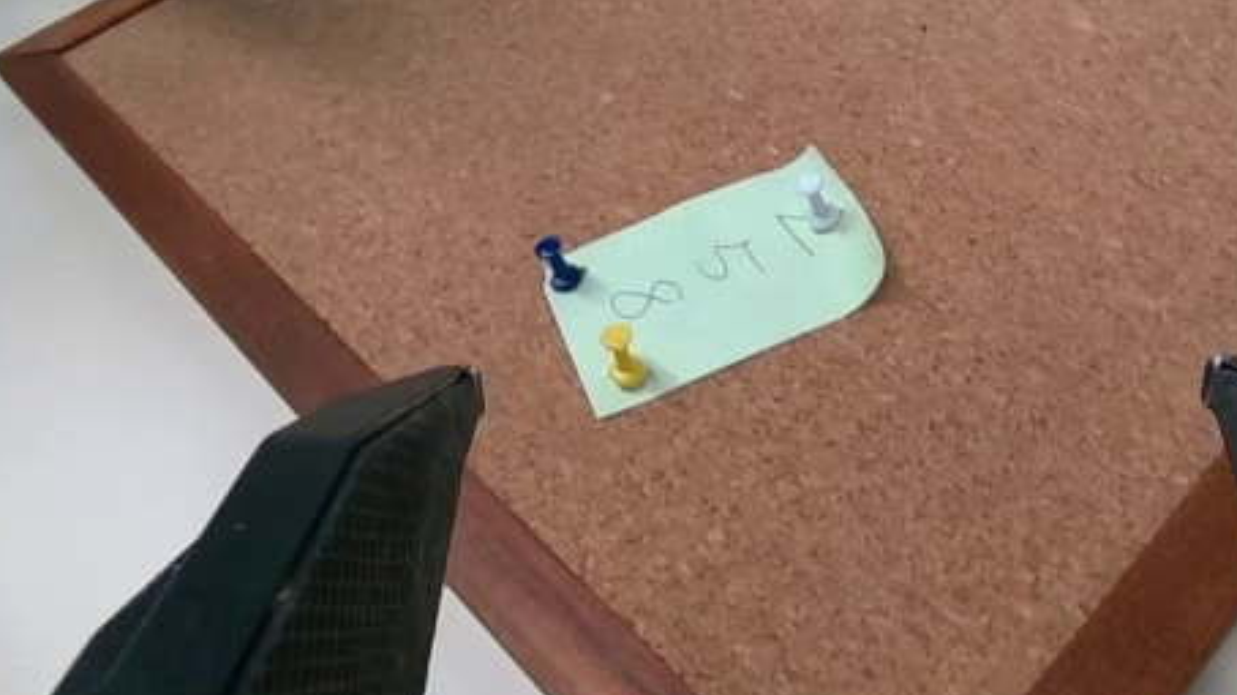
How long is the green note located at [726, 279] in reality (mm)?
75
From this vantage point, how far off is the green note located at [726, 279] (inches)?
9.7
